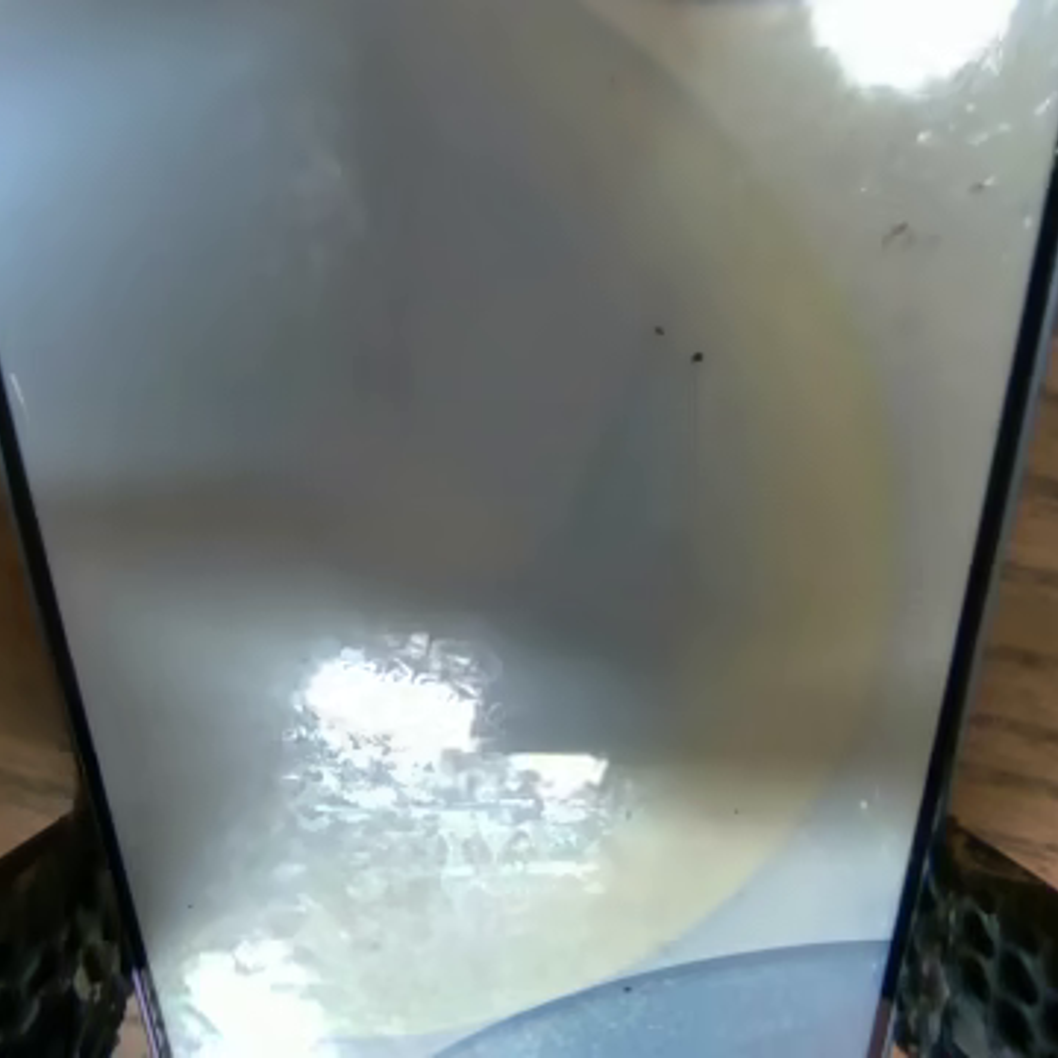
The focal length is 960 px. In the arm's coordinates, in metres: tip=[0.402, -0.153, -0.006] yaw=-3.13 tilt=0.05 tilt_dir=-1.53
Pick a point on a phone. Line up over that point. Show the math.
Phone: at (504, 442)
Where the gripper would land: (521, 868)
Offset right in the picture ≈ -0.001 m
Offset up in the picture ≈ 0.046 m
Picture right, in the arm's axes = (cos(yaw), sin(yaw)) = (cos(-3.13), sin(-3.13)) = (-1.000, -0.012)
Picture up, in the arm's axes = (-sin(yaw), cos(yaw)) = (0.012, -1.000)
Move = offset right · picture right + offset up · picture up = -0.001 · (-1.000, -0.012) + 0.046 · (0.012, -1.000) = (0.002, -0.046) m
New position = tip + move = (0.402, -0.153) + (0.002, -0.046) = (0.404, -0.199) m
Length of the move = √(0.002² + (-0.046)²) = 0.046 m
Lined up before moving (within 0.02 m)? 0.046 ≥ 0.02, so no
